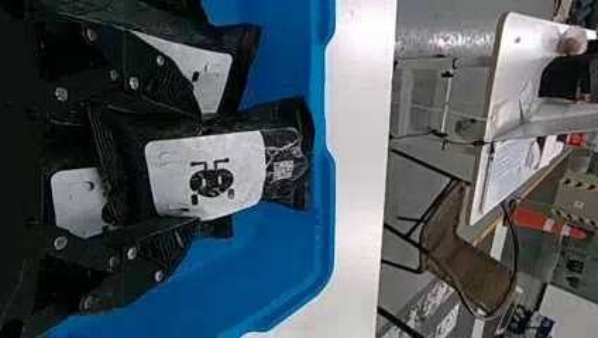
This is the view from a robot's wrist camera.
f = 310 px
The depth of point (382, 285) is 2.273 meters.
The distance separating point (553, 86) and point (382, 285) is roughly 1.711 meters.
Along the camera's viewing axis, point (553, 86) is 1.041 meters out.
